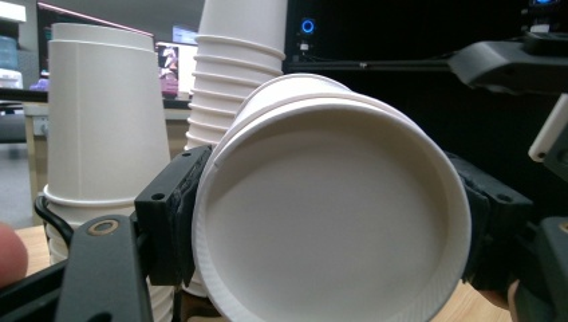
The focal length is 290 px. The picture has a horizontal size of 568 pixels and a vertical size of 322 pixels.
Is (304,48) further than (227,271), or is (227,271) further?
(304,48)

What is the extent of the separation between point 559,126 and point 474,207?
120 mm

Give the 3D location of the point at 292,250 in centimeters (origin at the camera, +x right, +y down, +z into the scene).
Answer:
(0.2, 2.4, 7.9)

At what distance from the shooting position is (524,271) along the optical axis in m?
0.069

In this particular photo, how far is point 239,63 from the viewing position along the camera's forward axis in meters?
0.245

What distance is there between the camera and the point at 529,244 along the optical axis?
69mm

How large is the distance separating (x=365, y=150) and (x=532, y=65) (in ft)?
0.183

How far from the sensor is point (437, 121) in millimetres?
1047

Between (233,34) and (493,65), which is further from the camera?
(233,34)

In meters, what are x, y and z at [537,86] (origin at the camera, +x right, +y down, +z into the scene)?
(0.074, -0.022, 0.084)

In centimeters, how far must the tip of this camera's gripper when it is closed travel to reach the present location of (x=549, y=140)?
13.9

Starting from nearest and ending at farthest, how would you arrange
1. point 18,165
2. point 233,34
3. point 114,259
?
point 114,259 → point 233,34 → point 18,165

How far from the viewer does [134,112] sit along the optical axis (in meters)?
0.191

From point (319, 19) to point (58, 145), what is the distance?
1465 mm

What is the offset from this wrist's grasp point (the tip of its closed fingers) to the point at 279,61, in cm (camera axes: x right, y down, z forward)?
(-1.4, -10.1, 15.9)

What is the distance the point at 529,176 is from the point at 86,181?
1.085 metres

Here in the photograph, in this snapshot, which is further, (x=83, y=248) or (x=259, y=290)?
(x=259, y=290)

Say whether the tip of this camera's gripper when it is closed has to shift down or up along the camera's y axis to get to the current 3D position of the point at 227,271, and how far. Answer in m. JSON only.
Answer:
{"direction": "down", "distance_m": 0.023}

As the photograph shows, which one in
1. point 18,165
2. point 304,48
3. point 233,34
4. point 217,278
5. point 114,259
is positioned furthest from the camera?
point 18,165

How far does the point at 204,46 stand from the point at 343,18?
1.267m

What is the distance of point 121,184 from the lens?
0.189m

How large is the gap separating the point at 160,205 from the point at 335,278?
50mm

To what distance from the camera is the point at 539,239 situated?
0.063 meters

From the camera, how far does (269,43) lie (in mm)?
255

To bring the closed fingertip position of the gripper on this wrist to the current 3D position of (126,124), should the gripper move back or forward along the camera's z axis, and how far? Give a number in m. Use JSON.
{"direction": "forward", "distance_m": 0.075}

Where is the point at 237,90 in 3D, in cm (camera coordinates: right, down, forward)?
(-4.0, -6.1, 25.2)

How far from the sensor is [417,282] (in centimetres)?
8.0
